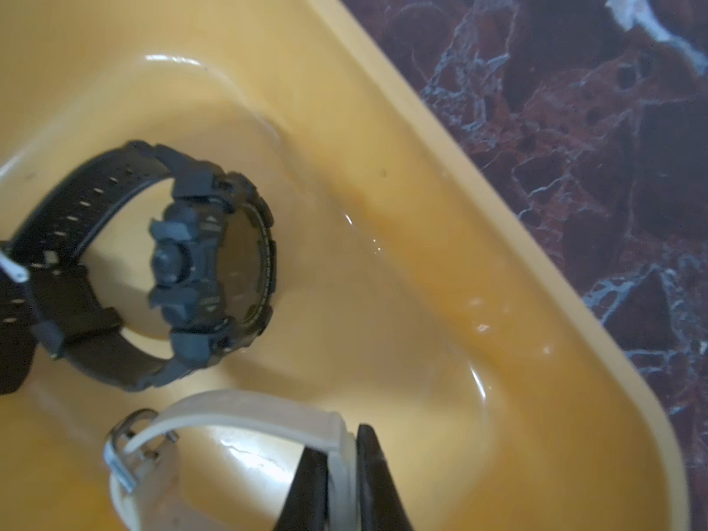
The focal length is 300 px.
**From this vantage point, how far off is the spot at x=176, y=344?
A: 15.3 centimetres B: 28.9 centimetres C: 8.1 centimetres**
C

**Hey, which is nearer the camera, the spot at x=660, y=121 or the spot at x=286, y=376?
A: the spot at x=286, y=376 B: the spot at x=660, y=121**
A

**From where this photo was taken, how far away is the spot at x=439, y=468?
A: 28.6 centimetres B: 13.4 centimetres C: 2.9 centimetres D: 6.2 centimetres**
B

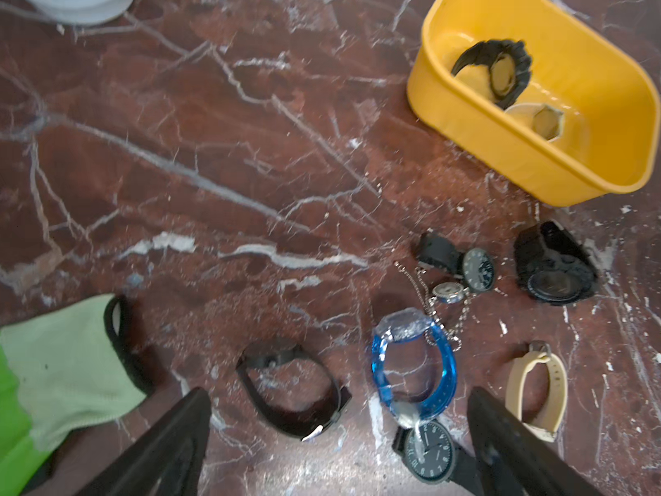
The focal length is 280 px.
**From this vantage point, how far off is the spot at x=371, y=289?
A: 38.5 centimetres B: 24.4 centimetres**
B

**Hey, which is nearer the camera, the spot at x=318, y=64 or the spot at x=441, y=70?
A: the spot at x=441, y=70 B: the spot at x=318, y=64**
A

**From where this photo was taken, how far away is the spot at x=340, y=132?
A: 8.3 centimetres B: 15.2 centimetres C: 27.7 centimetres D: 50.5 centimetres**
C

